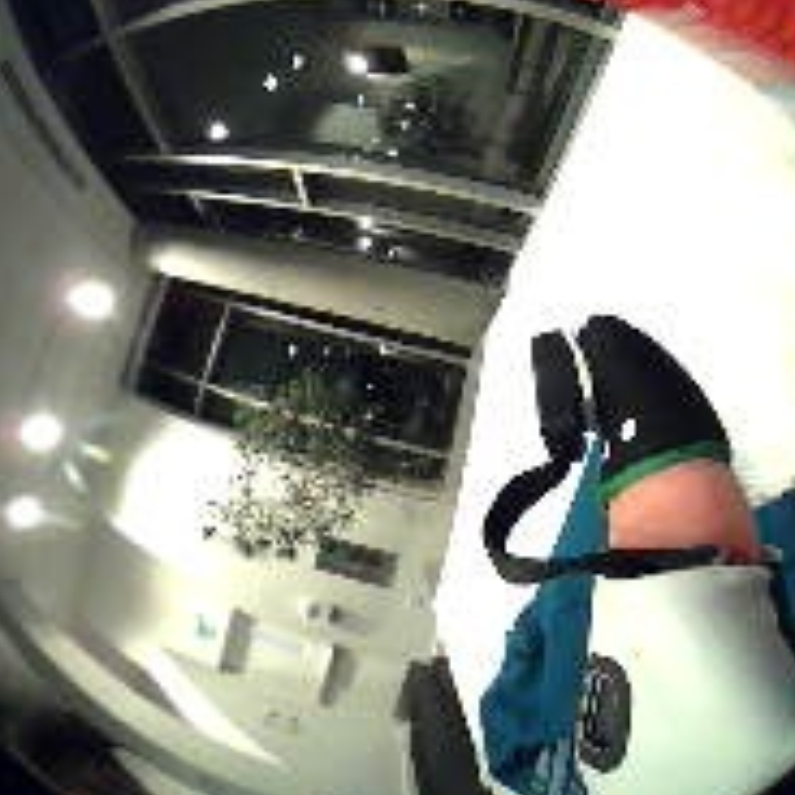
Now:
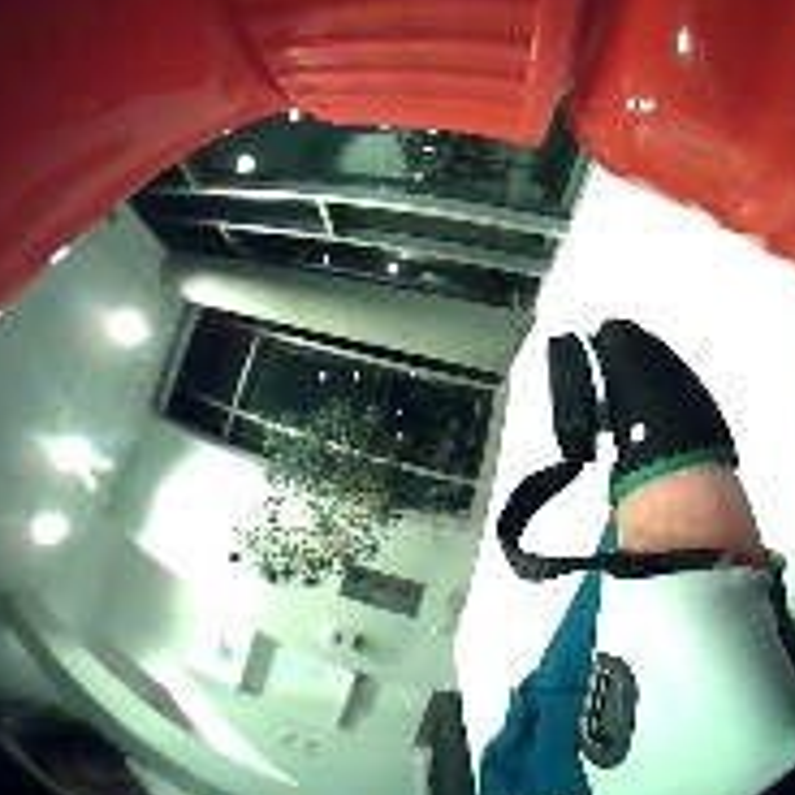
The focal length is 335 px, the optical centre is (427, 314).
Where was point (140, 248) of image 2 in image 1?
[107, 217]
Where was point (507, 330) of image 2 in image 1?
[478, 304]
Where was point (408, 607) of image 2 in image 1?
[381, 577]
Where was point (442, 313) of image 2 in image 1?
[413, 286]
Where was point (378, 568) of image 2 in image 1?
[351, 538]
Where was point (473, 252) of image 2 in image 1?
[447, 226]
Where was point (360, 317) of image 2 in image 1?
[331, 290]
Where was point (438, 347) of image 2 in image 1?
[408, 321]
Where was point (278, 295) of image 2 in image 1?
[247, 266]
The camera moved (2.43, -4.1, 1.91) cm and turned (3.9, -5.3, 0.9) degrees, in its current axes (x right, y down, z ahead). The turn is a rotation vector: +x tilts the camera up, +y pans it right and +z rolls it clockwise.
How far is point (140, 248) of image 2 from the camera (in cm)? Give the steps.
Same point in image 1: (107, 217)
Lens distortion: too large to triangulate
Estimated depth ≈ 256.1 cm
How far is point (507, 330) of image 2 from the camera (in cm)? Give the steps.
Same point in image 1: (478, 304)
Lens distortion: small
Without the rotation = (478, 304) rotated by (-3.9, 5.3, -0.9) degrees = (510, 326)
Parallax in y = 326 − 330 = -4 px, too small to triangulate
Estimated depth ≈ 272.9 cm
